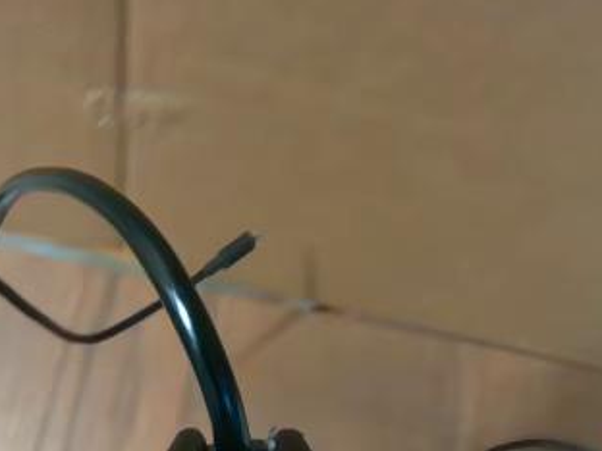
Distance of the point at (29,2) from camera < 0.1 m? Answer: no
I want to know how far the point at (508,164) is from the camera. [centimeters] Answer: I'd say 31.7 cm.
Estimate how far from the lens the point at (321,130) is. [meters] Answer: 0.308 m.
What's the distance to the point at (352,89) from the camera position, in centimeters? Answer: The point at (352,89) sits about 28.5 cm away.
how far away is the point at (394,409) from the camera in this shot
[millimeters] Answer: About 446 mm.
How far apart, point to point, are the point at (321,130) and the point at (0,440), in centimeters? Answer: ~27.1 cm
